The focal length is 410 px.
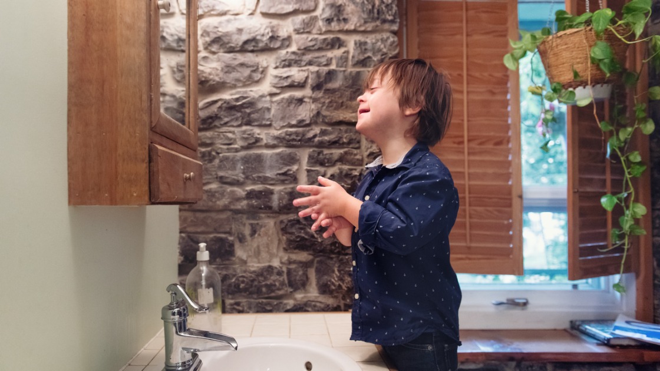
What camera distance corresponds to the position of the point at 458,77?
5.45ft

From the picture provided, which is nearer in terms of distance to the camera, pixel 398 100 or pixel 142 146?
pixel 142 146

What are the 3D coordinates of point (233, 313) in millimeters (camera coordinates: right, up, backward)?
(-344, -458, -1463)

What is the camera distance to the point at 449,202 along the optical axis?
952 millimetres

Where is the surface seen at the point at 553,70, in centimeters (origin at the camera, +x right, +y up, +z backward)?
(80, 41, -147)

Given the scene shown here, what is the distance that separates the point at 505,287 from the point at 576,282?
1.00 feet

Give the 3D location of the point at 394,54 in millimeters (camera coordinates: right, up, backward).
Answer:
(233, 473, -1478)

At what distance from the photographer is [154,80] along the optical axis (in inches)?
28.6

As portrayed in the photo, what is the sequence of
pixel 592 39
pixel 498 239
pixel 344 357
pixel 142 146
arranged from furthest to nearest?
pixel 498 239, pixel 592 39, pixel 344 357, pixel 142 146

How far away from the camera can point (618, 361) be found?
4.62ft

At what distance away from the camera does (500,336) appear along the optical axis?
1.59 m

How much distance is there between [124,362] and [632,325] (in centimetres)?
169

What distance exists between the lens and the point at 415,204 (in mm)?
906

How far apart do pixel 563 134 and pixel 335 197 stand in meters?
1.33

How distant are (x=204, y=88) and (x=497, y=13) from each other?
3.96 ft

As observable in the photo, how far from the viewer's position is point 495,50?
65.5 inches

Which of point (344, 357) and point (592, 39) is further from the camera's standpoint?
point (592, 39)

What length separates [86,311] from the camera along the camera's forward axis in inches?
31.2

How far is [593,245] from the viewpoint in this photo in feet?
5.18

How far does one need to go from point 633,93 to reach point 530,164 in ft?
1.46

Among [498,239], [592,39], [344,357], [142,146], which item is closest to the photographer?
[142,146]

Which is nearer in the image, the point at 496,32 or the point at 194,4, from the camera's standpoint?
the point at 194,4

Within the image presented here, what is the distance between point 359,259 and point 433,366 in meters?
0.30
